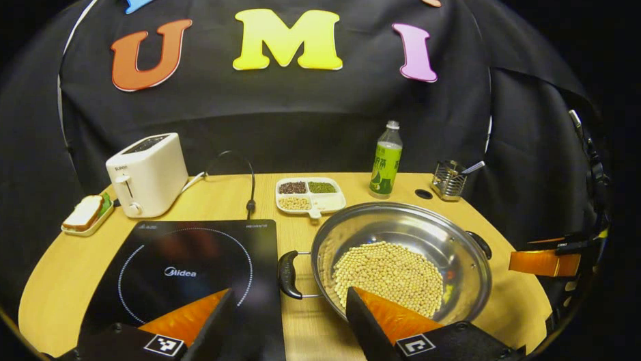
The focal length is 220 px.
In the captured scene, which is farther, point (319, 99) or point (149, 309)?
point (319, 99)

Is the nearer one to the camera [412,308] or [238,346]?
[238,346]

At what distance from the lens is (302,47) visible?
55.8 centimetres

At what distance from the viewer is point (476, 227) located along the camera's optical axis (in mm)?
403

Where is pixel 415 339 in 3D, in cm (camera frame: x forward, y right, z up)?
(6.4, 4.4, -7.5)

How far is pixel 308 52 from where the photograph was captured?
22.43 inches

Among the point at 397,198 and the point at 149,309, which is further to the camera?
the point at 397,198

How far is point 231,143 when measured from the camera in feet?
2.078

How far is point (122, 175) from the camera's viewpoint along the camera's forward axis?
299 mm

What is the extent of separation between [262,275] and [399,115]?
710 mm

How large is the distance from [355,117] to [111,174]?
0.698 meters

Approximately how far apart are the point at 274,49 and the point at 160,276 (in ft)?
2.262

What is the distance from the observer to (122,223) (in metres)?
0.329

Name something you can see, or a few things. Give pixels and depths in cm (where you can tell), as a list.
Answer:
- white toaster [145,175]: 32.6 cm
- wooden table [66,273]
- wire holder [449,179]
- black cable [251,208]
- small plate [100,221]
- green bottle [386,160]: 46.5 cm

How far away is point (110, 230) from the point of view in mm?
298

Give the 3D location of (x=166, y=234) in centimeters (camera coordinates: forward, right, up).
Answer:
(26.8, -23.8, -9.1)

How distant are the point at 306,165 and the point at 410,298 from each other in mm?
565

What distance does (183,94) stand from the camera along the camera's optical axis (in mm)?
525
